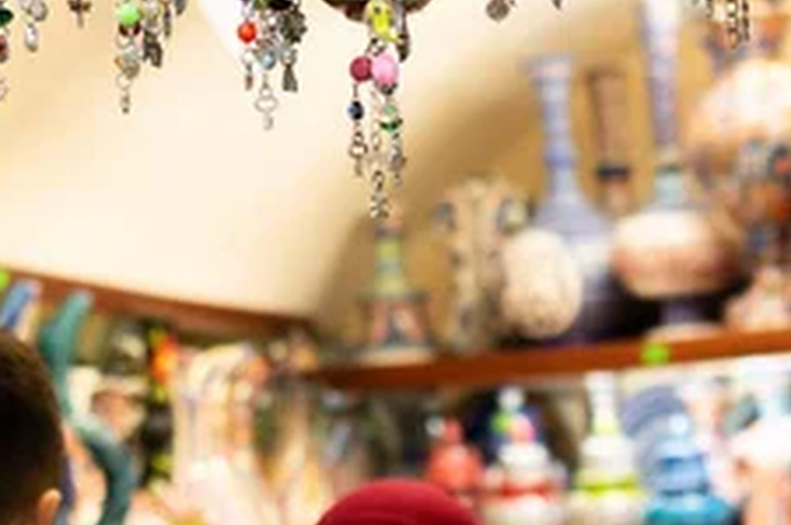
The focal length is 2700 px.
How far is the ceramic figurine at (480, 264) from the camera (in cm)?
425.8
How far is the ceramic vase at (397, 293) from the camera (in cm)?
434.8
